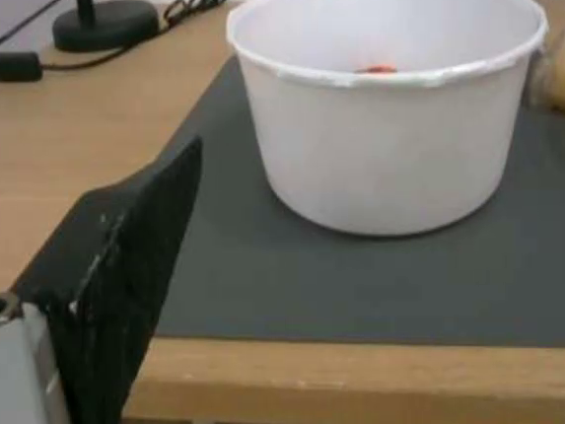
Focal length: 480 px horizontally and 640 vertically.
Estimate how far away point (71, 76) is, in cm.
58.1
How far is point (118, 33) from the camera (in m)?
0.651
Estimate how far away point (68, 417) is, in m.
0.075
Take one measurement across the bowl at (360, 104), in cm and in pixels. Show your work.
Real size: about 17.1 cm
Edge pixels: (251, 108), (520, 100)
Size in the image = sqrt((520 - 251)^2 + (108 - 100)^2) = 269 px
